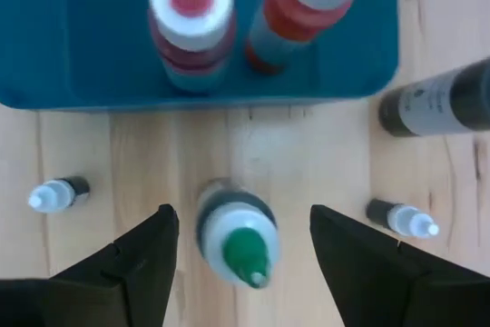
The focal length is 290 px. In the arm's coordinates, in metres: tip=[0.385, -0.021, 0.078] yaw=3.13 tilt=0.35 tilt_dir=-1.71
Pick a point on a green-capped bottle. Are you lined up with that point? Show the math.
Green-capped bottle: at (237, 232)
Going straight down, the gripper lands at: (245, 215)
Gap right in the picture ≈ -0.004 m
Gap up in the picture ≈ -0.004 m
Picture right, in the arm's axes = (cos(yaw), sin(yaw)) = (cos(3.13), sin(3.13)) = (-1.000, 0.012)
Picture up, in the arm's axes = (-sin(yaw), cos(yaw)) = (-0.012, -1.000)
Move = gap right * picture right + gap up * picture up = -0.004 * (-1.000, 0.012) + (-0.004) * (-0.012, -1.000) = (0.004, 0.004) m
Target = tip + move = (0.385, -0.021) + (0.004, 0.004) = (0.389, -0.017) m
Distance to move = sqrt(0.004^2 + 0.004^2) = 0.006 m
Lined up (within 0.02 m)? 0.006 < 0.02, so yes
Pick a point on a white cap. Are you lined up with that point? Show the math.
White cap: at (51, 196)
Going straight down, the gripper lands at: (245, 215)
Gap right in the picture ≈ -0.095 m
Gap up in the picture ≈ 0.002 m
Picture right, in the arm's axes = (cos(yaw), sin(yaw)) = (cos(3.13), sin(3.13)) = (-1.000, 0.012)
Picture up, in the arm's axes = (-sin(yaw), cos(yaw)) = (-0.012, -1.000)
Move = gap right * picture right + gap up * picture up = -0.095 * (-1.000, 0.012) + 0.002 * (-0.012, -1.000) = (0.095, -0.003) m
Target = tip + move = (0.385, -0.021) + (0.095, -0.003) = (0.480, -0.024) m
Distance to move = sqrt(0.095^2 + (-0.003)^2) = 0.095 m
Lined up (within 0.02 m)? 0.095 >= 0.02, so no
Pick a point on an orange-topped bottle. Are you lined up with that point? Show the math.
Orange-topped bottle: at (289, 22)
Going straight down, the gripper lands at: (245, 215)
Gap right in the picture ≈ 0.020 m
Gap up in the picture ≈ 0.078 m
Picture right, in the arm's axes = (cos(yaw), sin(yaw)) = (cos(3.13), sin(3.13)) = (-1.000, 0.012)
Picture up, in the arm's axes = (-sin(yaw), cos(yaw)) = (-0.012, -1.000)
Move = gap right * picture right + gap up * picture up = 0.020 * (-1.000, 0.012) + 0.078 * (-0.012, -1.000) = (-0.021, -0.078) m
Target = tip + move = (0.385, -0.021) + (-0.021, -0.078) = (0.364, -0.099) m
Distance to move = sqrt((-0.021)^2 + (-0.078)^2) = 0.081 m
Lined up (within 0.02 m)? 0.081 >= 0.02, so no
